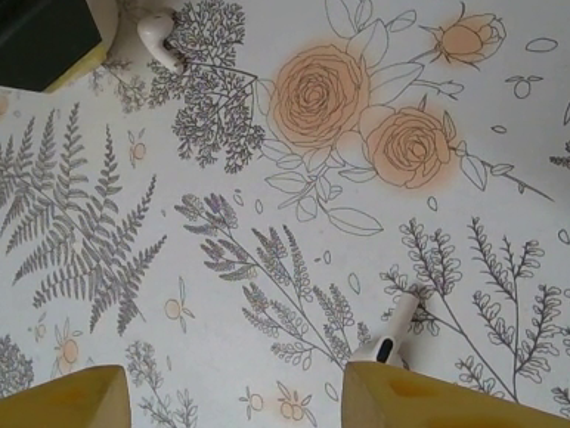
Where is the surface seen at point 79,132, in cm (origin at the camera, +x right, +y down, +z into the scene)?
(-10.5, -4.2, 28.3)

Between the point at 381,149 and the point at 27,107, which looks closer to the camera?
the point at 381,149

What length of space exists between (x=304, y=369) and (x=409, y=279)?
1.93 inches

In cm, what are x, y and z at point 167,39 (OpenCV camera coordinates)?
(-5.4, -8.1, 25.8)

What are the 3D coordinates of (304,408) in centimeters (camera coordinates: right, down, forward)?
(0.6, 6.6, 20.3)

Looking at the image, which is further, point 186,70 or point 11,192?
point 11,192

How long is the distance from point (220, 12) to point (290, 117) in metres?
0.063

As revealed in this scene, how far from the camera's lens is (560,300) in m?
0.168

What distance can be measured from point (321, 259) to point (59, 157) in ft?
0.525

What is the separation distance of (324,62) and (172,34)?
8.3cm

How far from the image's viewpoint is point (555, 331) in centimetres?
16.7

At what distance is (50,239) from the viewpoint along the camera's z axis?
0.285 meters

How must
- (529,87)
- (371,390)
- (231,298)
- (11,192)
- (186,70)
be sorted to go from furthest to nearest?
(11,192)
(186,70)
(231,298)
(529,87)
(371,390)

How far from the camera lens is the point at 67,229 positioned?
0.915ft

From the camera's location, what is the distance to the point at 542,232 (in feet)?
0.562

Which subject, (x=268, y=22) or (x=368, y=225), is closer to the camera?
(x=368, y=225)

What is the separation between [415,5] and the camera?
19.7 centimetres

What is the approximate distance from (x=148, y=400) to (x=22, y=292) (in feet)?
0.333

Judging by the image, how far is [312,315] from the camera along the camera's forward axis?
20.6cm

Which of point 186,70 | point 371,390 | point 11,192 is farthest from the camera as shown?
point 11,192

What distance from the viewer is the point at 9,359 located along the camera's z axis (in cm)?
29.2

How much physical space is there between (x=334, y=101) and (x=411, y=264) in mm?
64

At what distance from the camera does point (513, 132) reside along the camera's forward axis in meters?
0.178
